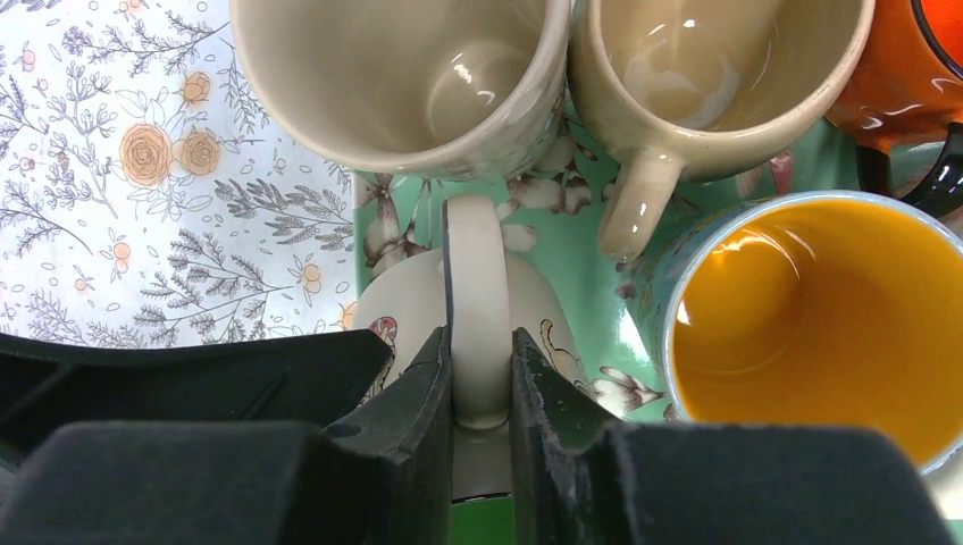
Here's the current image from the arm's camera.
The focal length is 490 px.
1. Suppose the handle at pixel column 476, row 277 and the mug at pixel column 706, row 80 were aligned directly in front of the lens, one behind the other. Which would be hidden, the handle at pixel column 476, row 277 or the mug at pixel column 706, row 80?
the mug
2. A speaker who always confuses left and right asks for 'the right one' of the handle at pixel column 476, row 277 and the mug at pixel column 706, row 80 in this picture. Which do they actually want, the mug at pixel column 706, row 80 or the handle at pixel column 476, row 277?
the handle
3. Between the mug at pixel column 706, row 80 and the handle at pixel column 476, row 277, which would max() with key set to pixel x return, the mug at pixel column 706, row 80 or the handle at pixel column 476, row 277?
the mug
